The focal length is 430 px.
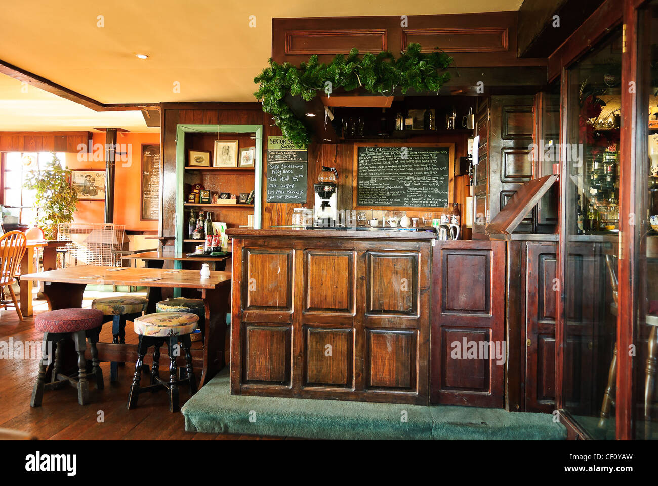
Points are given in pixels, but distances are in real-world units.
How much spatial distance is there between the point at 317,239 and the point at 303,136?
1.80m

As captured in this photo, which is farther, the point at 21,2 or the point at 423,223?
the point at 423,223

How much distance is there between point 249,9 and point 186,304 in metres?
2.50

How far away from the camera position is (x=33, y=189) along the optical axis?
308 inches

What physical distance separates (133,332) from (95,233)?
3.56 meters

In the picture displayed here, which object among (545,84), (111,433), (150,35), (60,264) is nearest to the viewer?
(111,433)

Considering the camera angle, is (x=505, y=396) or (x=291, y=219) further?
(x=291, y=219)

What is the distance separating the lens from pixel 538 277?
2.76 m

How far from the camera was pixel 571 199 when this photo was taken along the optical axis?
2.63 m

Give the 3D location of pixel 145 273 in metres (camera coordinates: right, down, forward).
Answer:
(-1.51, 0.25, 3.53)

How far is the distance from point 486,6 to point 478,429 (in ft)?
9.58

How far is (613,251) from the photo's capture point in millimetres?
2143

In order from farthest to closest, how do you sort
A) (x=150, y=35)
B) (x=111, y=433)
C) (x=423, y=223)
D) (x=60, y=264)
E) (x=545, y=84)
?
(x=60, y=264) → (x=423, y=223) → (x=150, y=35) → (x=545, y=84) → (x=111, y=433)

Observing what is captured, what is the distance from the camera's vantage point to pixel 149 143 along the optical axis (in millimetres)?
8344

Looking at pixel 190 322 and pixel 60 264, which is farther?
pixel 60 264

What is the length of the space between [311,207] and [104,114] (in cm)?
426

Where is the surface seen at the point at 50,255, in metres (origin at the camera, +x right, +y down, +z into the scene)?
(-3.97, 0.18, 6.12)

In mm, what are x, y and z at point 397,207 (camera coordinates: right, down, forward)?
(828, -431, 5184)

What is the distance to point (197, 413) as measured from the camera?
105 inches

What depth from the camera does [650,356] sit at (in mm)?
1819

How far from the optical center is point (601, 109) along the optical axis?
7.84 ft

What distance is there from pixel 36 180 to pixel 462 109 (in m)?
7.43

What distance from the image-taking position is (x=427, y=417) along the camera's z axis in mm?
2611
